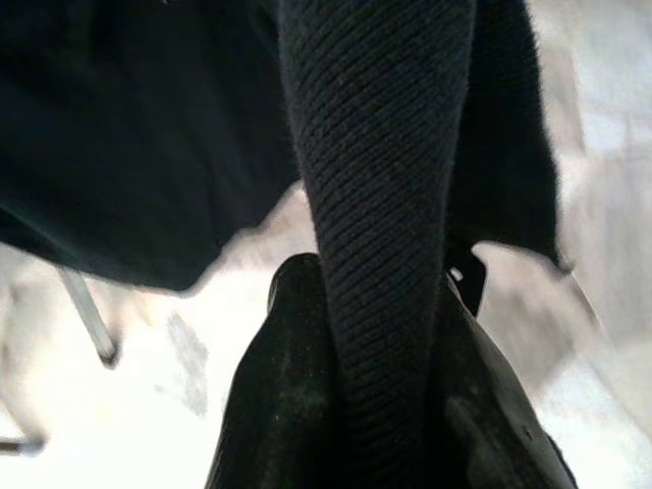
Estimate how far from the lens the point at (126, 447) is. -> approx. 709 mm
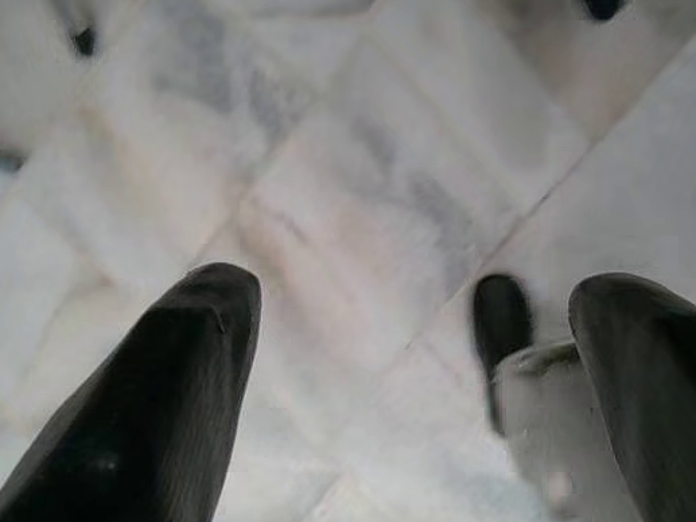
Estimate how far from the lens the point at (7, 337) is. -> approx. 794 mm
